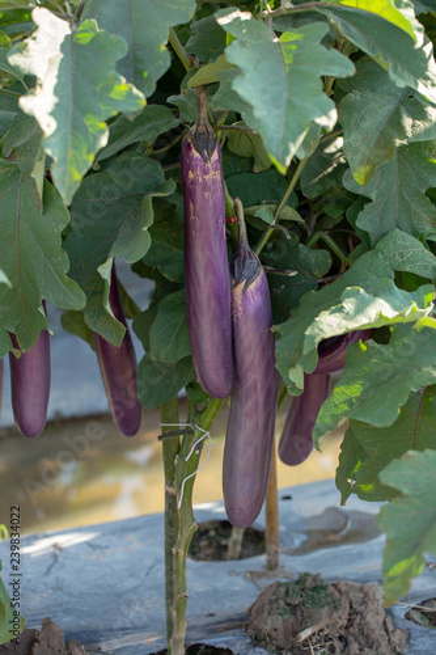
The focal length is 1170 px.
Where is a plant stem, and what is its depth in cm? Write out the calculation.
Location: (169, 503)
Edges: (169, 639), (174, 396)
Size in pixels = sqrt((174 - 169)**2 + (639 - 396)**2) = 243 px
Actual size ~ 25.4 cm
Depth = focal length * actual size / size in pixels = 1170 * 25.4 / 243 = 122.3 cm
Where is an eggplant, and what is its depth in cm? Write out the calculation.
Location: (249, 388)
Edges: (238, 202), (246, 527)
Size in pixels = sqrt((246 - 238)**2 + (527 - 202)**2) = 325 px
Actual size ~ 29.0 cm
Depth = focal length * actual size / size in pixels = 1170 * 29.0 / 325 = 104.4 cm
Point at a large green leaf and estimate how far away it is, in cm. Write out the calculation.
Location: (73, 92)
Edges: (64, 21), (70, 202)
Size in pixels = sqrt((70 - 64)**2 + (202 - 21)**2) = 181 px
Actual size ~ 12.9 cm
Depth = focal length * actual size / size in pixels = 1170 * 12.9 / 181 = 83.4 cm
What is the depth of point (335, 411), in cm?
94.6
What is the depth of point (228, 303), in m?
1.008
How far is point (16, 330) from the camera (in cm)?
100.1
